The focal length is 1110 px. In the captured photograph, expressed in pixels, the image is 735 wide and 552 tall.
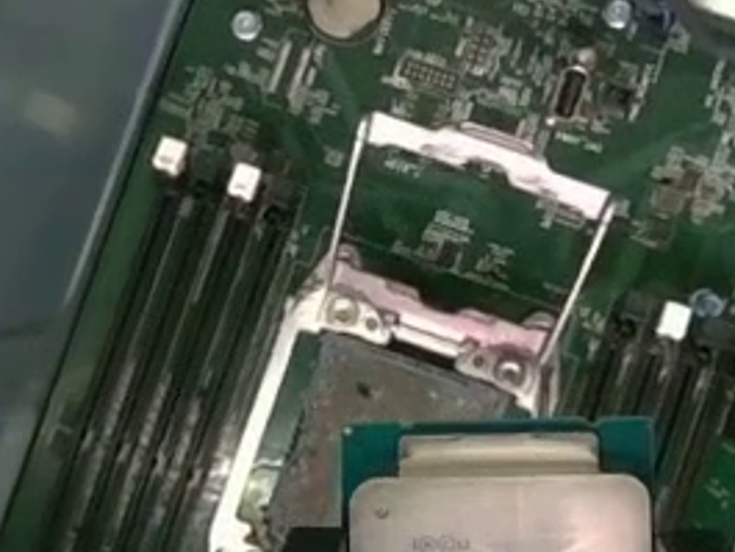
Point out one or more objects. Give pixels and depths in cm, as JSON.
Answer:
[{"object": "cover", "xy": [486, 159], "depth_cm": 29.3}]

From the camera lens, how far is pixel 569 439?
16.9cm

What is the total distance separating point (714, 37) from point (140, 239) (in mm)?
159

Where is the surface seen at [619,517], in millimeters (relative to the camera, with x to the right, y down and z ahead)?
(36, 34, 160)

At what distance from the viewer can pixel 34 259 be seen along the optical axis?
266 mm

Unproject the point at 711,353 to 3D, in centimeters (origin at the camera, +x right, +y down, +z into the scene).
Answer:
(8.8, 2.0, 28.0)

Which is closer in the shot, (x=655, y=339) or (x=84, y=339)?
(x=655, y=339)

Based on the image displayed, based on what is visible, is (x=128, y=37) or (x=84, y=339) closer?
(x=128, y=37)

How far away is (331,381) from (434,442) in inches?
5.28

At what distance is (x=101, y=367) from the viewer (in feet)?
0.988

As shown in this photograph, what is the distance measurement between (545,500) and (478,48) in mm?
162

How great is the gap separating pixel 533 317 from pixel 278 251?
0.070m

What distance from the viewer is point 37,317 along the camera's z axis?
28.0 centimetres

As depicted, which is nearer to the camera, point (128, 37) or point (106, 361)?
point (128, 37)

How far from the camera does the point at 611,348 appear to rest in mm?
287

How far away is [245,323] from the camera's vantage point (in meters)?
0.297

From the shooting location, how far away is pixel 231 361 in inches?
11.73

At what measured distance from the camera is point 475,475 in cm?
16.2
